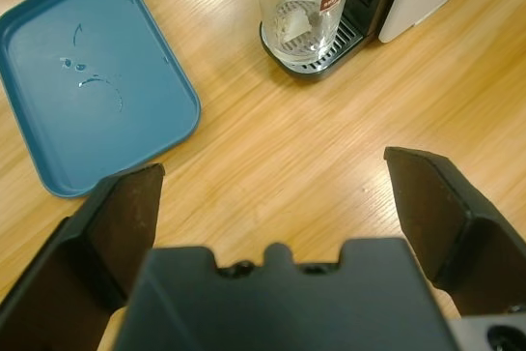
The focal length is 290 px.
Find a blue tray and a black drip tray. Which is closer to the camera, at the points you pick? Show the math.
Blue tray: at (90, 74), depth ≈ 30.0 cm
Black drip tray: at (326, 65), depth ≈ 26.5 cm
Depths: 26.5 < 30.0
Answer: black drip tray
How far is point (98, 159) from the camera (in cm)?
28.5
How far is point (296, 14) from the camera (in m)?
0.205
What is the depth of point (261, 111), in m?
0.286
